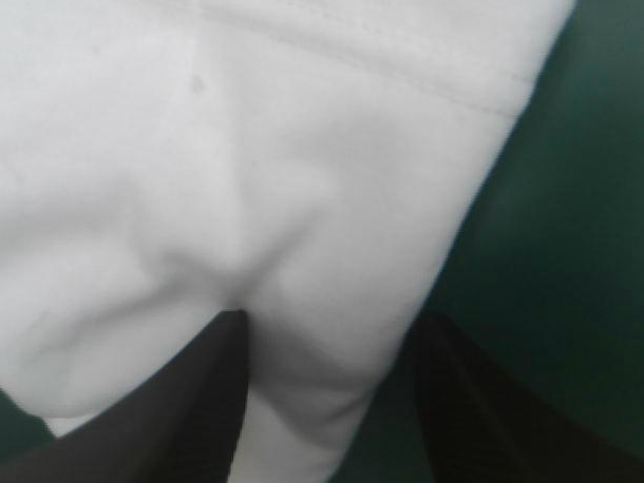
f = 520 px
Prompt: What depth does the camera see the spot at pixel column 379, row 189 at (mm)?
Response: about 107 mm

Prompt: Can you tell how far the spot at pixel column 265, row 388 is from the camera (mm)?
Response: about 132 mm

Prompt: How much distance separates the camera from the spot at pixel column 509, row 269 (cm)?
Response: about 11.5 cm

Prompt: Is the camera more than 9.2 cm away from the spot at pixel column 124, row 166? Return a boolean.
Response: true

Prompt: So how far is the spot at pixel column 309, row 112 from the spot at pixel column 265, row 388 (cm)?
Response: about 6.9 cm

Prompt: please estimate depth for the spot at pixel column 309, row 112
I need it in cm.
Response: about 10.8 cm

